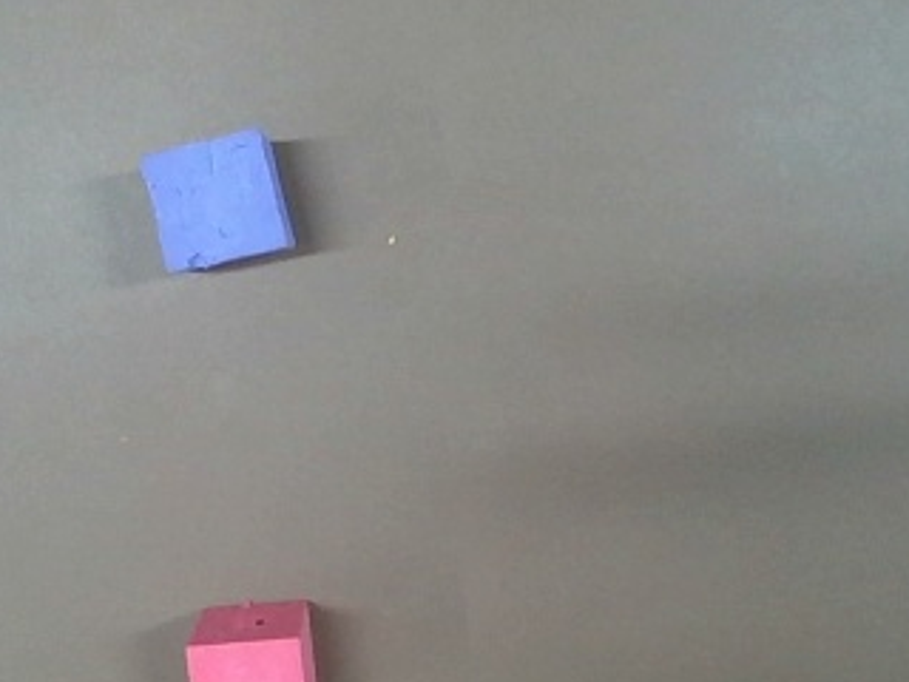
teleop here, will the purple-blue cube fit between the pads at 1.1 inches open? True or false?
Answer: false
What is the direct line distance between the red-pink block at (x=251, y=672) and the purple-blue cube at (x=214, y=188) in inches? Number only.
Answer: 9.8
